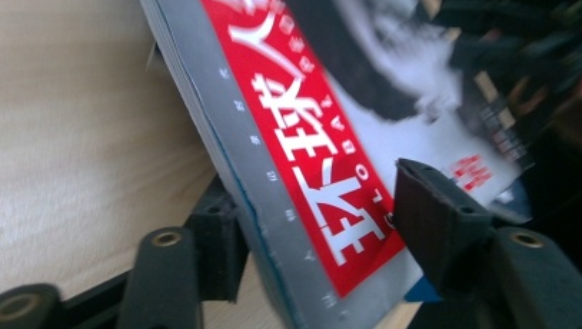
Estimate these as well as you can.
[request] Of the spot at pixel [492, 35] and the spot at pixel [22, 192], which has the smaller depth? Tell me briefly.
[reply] The spot at pixel [22, 192], I think.
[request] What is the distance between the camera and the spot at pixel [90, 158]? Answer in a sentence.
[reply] Its depth is about 12.0 centimetres.
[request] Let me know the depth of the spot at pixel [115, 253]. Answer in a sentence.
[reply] That's 11.3 centimetres.
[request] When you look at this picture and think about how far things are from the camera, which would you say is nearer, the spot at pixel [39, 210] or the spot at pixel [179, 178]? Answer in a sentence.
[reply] That would be the spot at pixel [39, 210].
